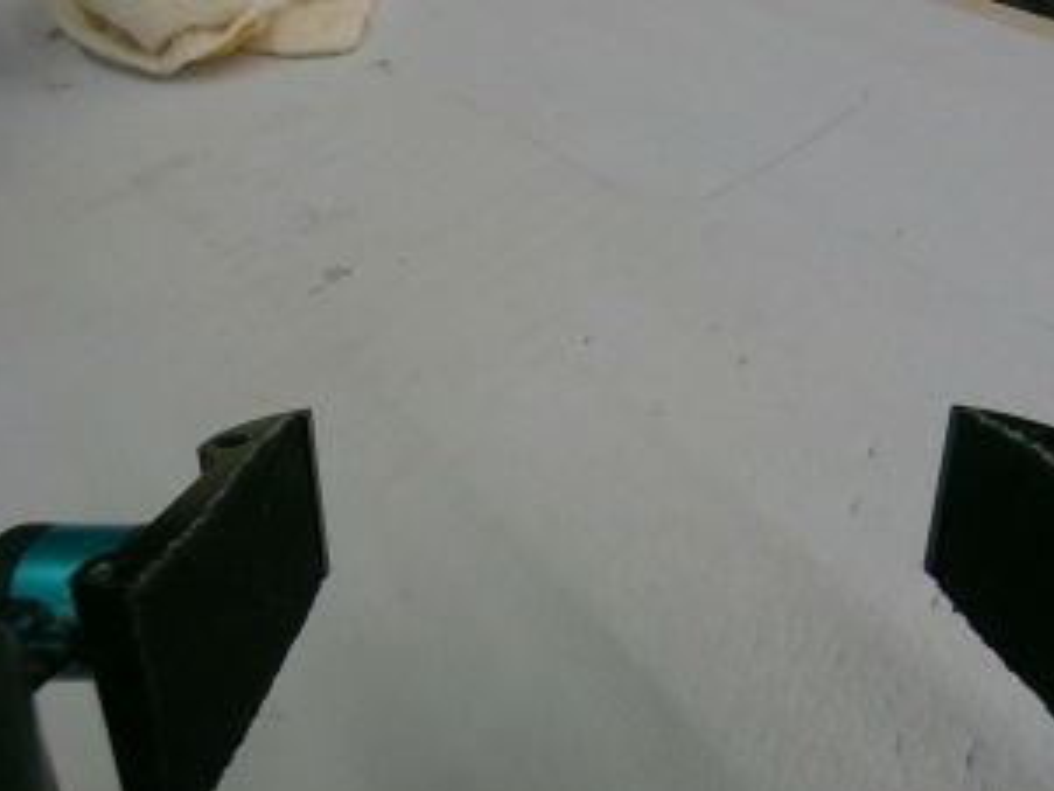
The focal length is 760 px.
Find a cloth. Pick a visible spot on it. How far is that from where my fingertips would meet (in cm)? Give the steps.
Where the fingertips would meet: at (605, 463), depth ≈ 11.2 cm
Cloth: at (152, 36), depth ≈ 31.8 cm
Forward = object depth − fingertip depth = 31.8 − 11.2 = 20.6 cm
Right of the fingertips ≈ -17.4 cm
Down from the fingertips ≈ -16.8 cm
Straight-line distance = √(forward² + right² + down²) = √(20.6² + (-17.4)² + (-16.8)²) = 31.8 cm
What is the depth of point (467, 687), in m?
0.153
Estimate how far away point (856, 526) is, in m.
0.178
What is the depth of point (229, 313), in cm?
22.6
